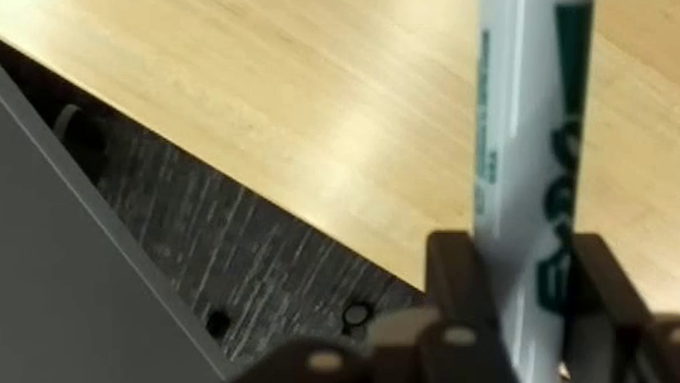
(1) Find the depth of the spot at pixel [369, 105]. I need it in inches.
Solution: 16.1
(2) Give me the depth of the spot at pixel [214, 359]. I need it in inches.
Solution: 68.7
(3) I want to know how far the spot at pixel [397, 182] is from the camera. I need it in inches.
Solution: 17.3
